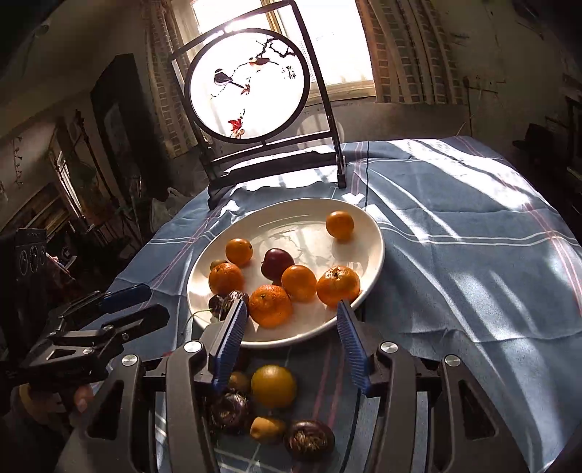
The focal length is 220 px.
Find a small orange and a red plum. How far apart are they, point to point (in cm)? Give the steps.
Small orange: at (339, 225), depth ≈ 29.1 cm
Red plum: at (277, 262), depth ≈ 25.8 cm
Gap across the image ≈ 9.2 cm
Depth gap = 29.1 - 25.8 = 3.3 cm
Straight-line distance = √(gap across the image² + depth gap²) = √(9.2² + 3.3²) = 9.8 cm
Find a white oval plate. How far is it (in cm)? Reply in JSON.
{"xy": [375, 255], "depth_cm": 23.6}
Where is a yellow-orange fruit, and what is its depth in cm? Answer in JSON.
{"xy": [274, 386], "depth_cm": 15.0}
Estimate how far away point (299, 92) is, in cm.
41.8
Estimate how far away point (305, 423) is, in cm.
12.9
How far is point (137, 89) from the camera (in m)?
1.051
